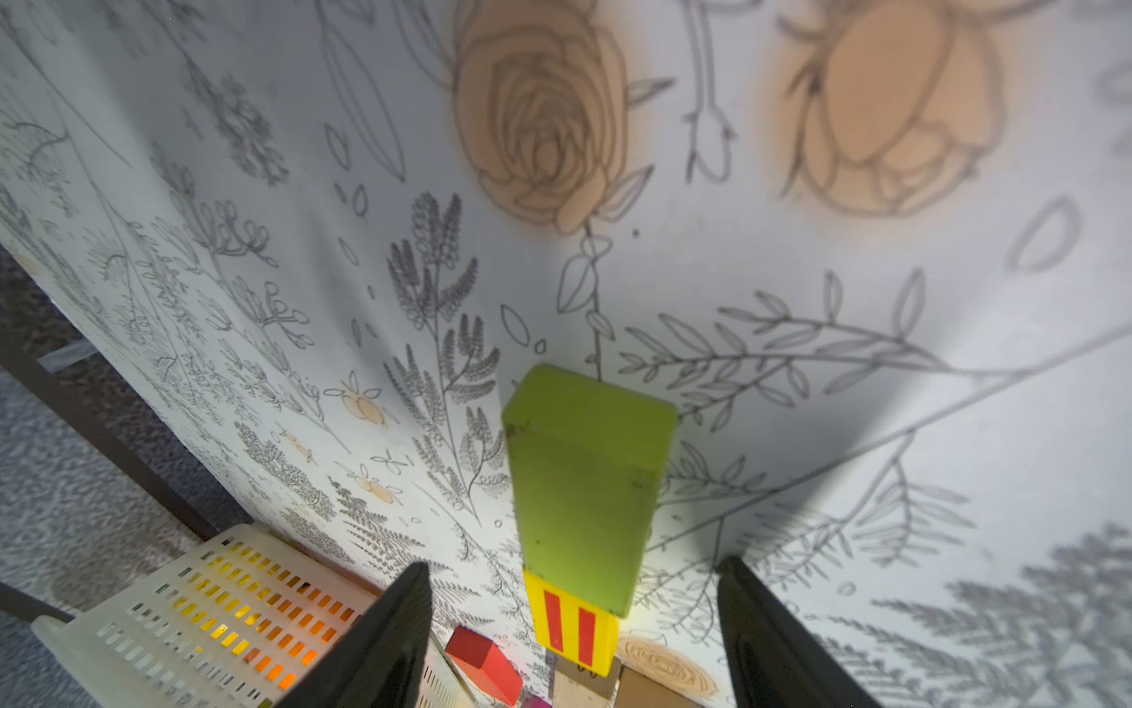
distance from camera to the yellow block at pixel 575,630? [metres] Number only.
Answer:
0.120
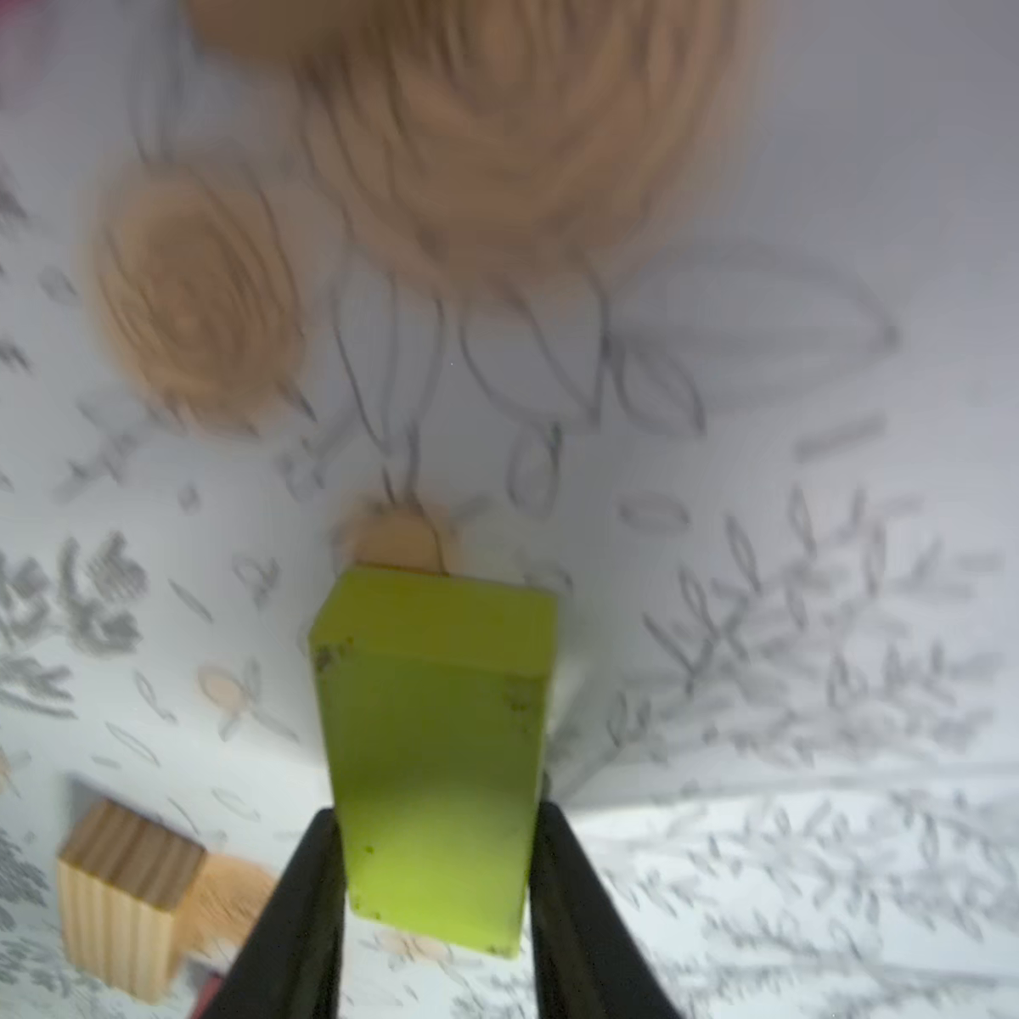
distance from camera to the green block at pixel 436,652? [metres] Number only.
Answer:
0.069
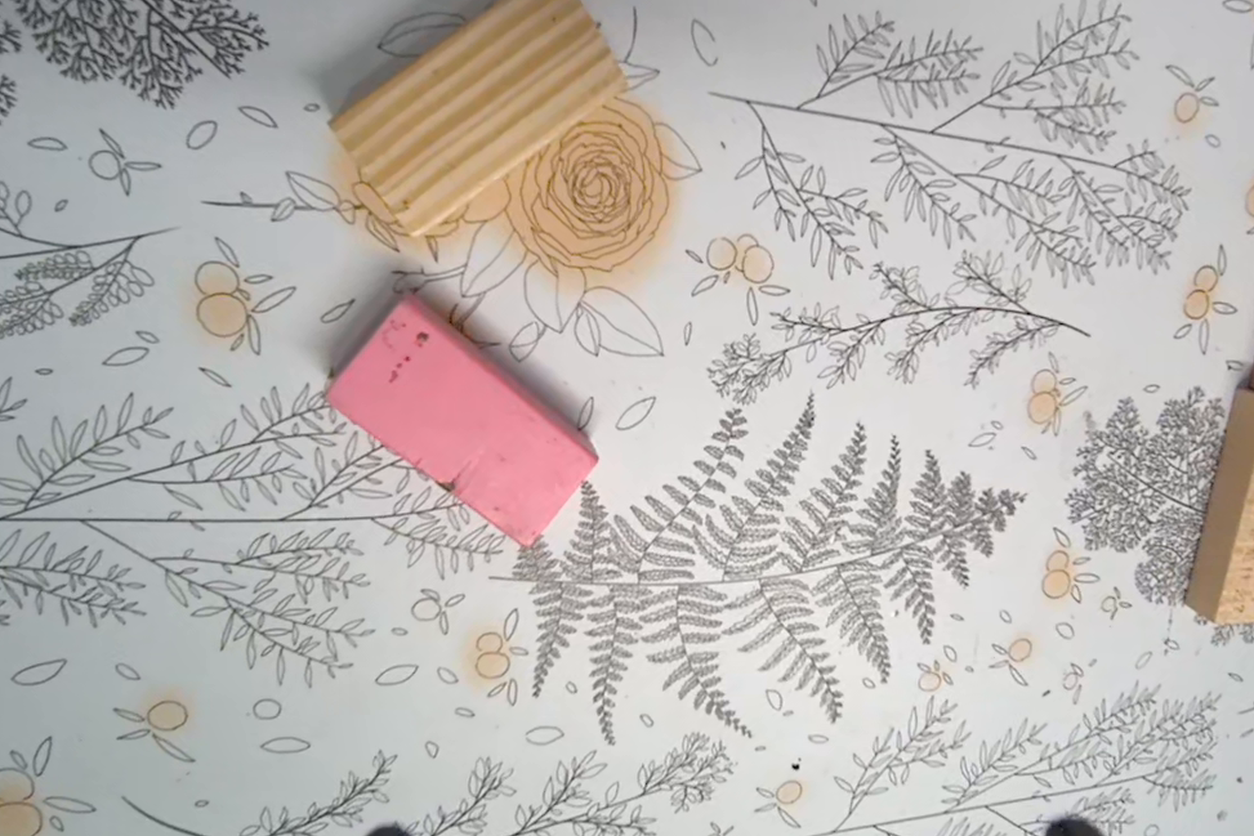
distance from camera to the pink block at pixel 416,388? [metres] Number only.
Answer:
0.204
